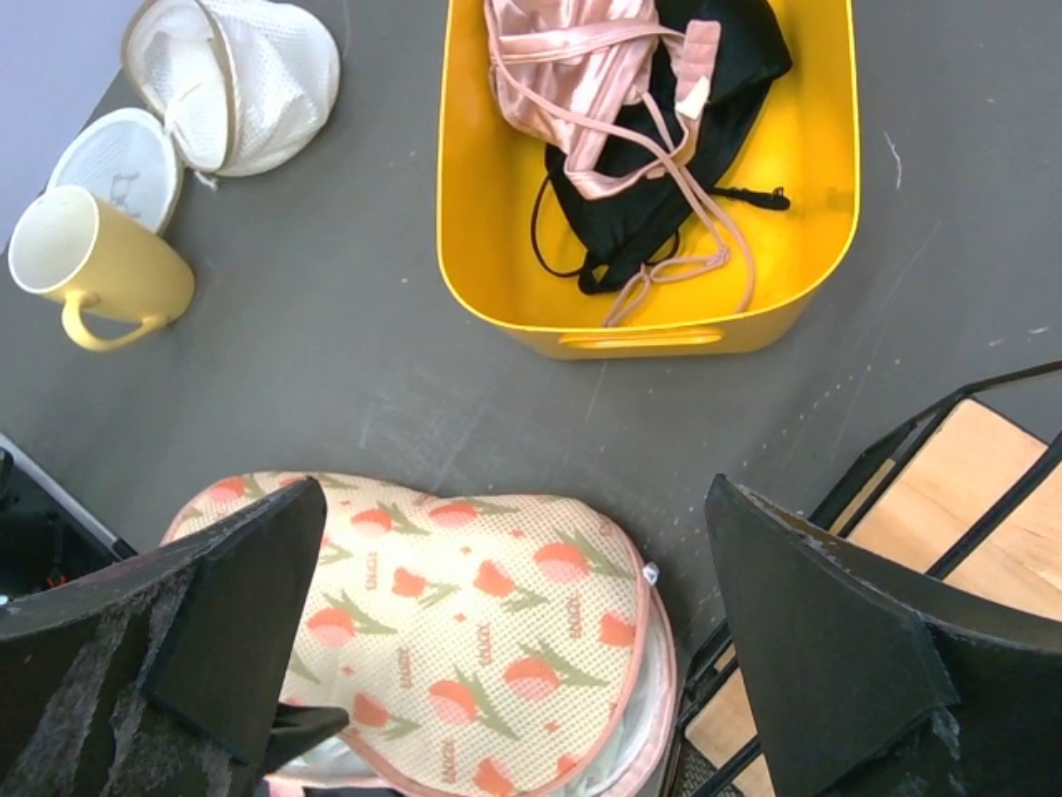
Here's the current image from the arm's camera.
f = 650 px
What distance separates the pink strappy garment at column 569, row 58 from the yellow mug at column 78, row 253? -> roughly 15.2 in
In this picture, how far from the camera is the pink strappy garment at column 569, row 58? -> The pink strappy garment at column 569, row 58 sits about 15.3 in away.
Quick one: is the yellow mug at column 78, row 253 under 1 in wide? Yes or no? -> No
